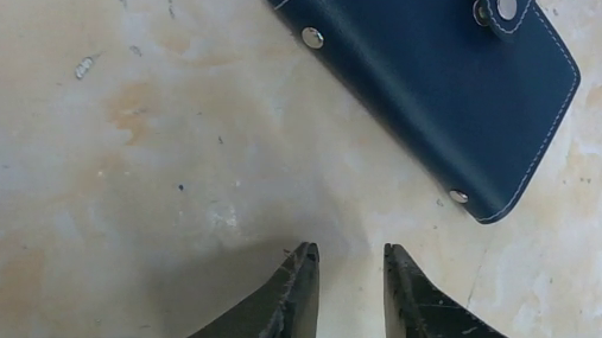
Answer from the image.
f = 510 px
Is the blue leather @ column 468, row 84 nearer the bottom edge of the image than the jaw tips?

No

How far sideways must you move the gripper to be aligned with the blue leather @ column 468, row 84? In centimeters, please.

Right 3.9 cm

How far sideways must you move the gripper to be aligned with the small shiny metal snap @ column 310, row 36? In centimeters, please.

Left 1.1 cm

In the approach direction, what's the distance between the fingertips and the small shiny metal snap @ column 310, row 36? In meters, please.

0.046 m

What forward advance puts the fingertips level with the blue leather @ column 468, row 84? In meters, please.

0.052 m

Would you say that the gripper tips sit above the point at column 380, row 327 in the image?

Yes

